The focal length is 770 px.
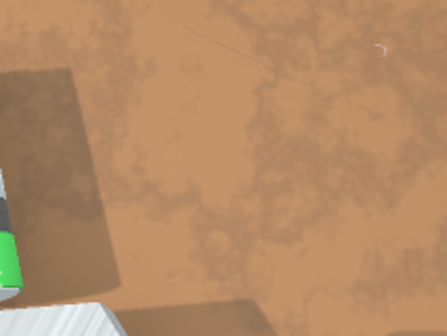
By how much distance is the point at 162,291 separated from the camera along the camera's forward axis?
165mm

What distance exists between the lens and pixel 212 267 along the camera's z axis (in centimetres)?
16.6

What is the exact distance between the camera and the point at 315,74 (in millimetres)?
178

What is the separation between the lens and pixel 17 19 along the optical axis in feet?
0.601

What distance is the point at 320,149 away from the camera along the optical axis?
17.3 centimetres

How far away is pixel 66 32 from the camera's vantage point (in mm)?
182

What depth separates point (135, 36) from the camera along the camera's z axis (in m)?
0.182

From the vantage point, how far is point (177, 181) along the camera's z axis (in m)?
0.171
